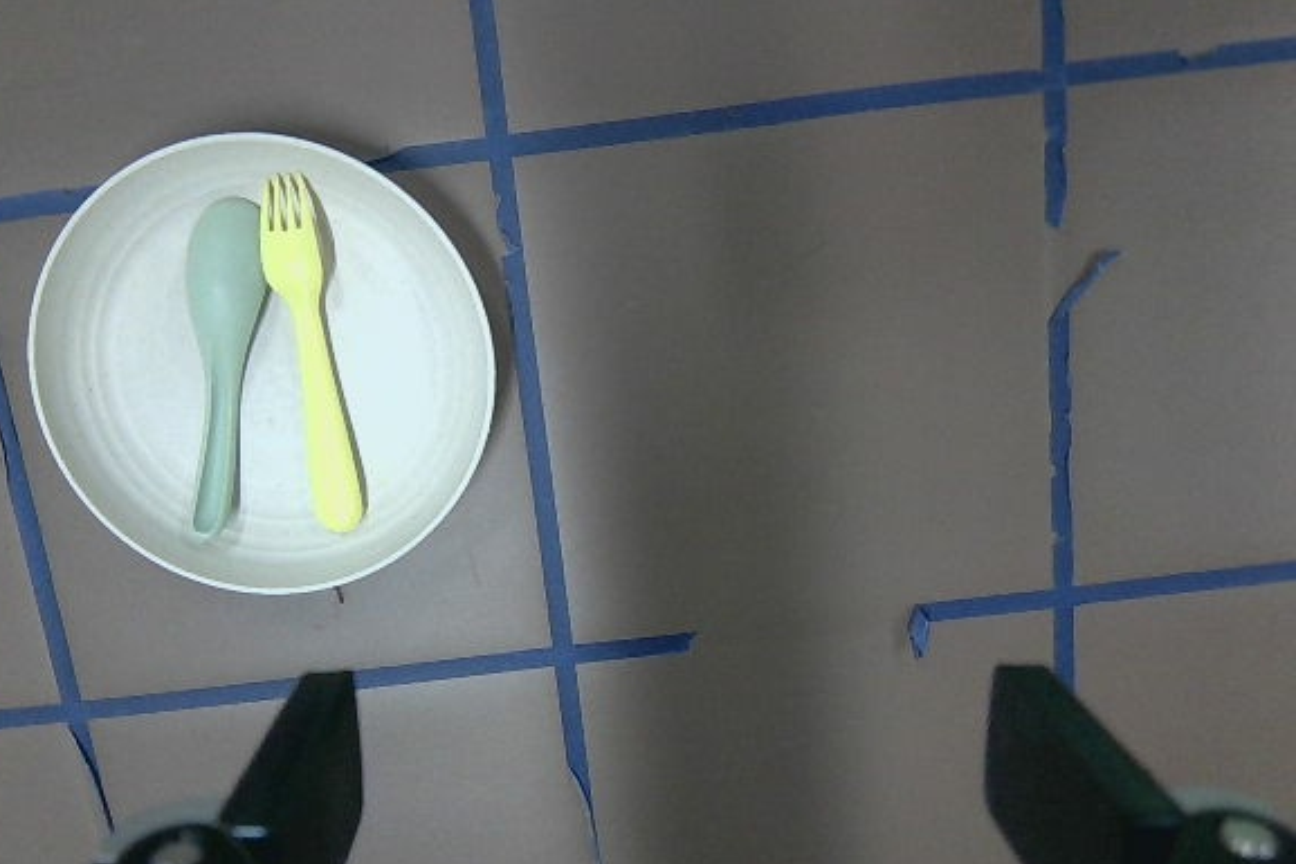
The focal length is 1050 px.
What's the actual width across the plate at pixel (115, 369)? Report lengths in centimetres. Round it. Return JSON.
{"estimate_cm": 20}
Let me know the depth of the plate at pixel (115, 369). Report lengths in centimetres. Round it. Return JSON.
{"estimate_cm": 47}
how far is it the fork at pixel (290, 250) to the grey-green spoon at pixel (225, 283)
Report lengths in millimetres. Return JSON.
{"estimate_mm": 34}
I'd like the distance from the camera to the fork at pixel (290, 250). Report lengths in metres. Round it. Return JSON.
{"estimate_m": 0.45}
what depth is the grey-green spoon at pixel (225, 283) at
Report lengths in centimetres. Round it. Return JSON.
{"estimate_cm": 45}
